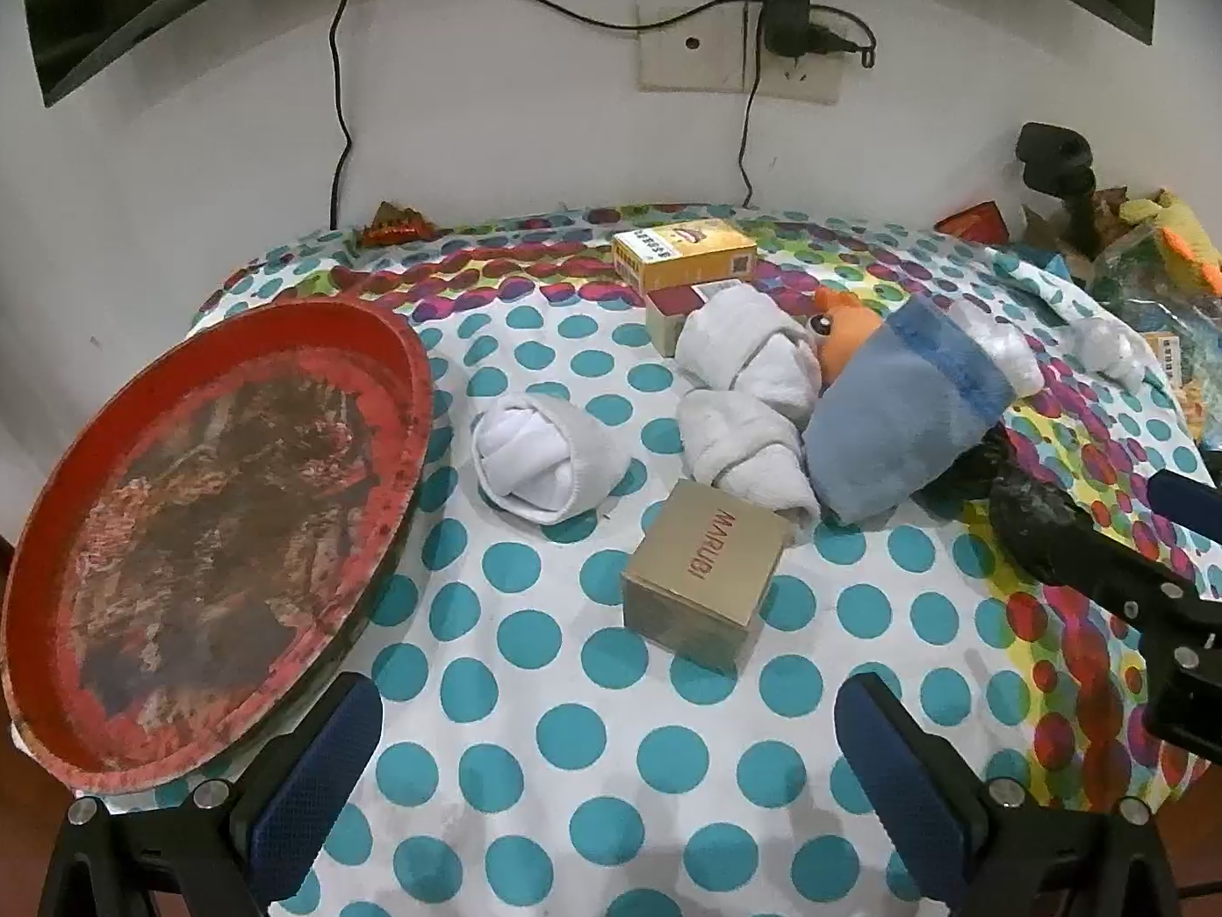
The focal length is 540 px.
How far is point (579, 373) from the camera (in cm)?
29.3
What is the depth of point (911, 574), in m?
0.209
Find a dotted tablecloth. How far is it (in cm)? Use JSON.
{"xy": [576, 768], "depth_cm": 17.3}
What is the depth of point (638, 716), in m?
0.184
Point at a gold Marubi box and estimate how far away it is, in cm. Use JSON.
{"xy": [703, 575], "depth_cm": 16.6}
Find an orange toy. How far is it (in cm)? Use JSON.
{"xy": [848, 325], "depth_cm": 23.9}
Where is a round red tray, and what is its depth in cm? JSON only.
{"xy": [207, 531], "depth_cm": 24.1}
